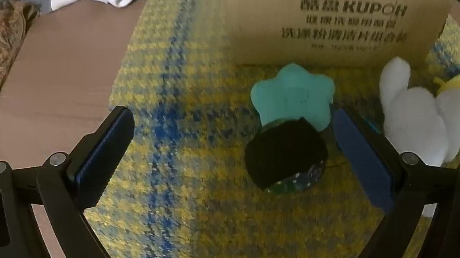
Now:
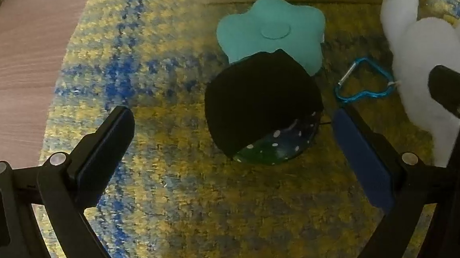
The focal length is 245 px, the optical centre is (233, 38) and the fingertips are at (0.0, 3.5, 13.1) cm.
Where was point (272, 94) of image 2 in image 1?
[296, 149]
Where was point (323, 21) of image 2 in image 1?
[333, 87]
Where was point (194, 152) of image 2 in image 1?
[231, 184]
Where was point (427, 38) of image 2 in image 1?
[412, 105]
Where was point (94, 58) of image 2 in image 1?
[141, 101]
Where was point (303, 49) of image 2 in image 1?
[317, 111]
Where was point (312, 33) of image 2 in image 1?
[324, 98]
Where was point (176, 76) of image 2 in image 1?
[216, 125]
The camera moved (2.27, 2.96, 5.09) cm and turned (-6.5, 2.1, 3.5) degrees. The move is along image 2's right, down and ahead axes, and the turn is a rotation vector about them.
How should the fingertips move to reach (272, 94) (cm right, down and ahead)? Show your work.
In image 1: (296, 149)
Lens distortion: too large to triangulate
Estimated depth ≈ 10.4 cm
Right of the camera = (x − centre x) × depth / focal length = (272 − 233) × 10.4 / 245 = 1.7 cm
Down from the camera = (y − centre y) × depth / focal length = (94 − 38) × 10.4 / 245 = 2.4 cm
From the fingertips = (right, down, depth) − fingertips = (1.7, 2.4, 10.4) − (0.0, 3.5, 13.1) = (1.7, -1.1, -2.7) cm
Between the fingers? maybe
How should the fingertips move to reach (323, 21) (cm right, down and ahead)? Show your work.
In image 1: (333, 87)
Lens distortion: too large to triangulate
Estimated depth ≈ 17.4 cm
Right of the camera ≈ 6.8 cm
Down from the camera ≈ -1.2 cm
From the fingertips = (right, down, depth) − fingertips = (6.8, -1.2, 17.4) − (0.0, 3.5, 13.1) = (6.8, -4.7, 4.3) cm
Between the fingers? no
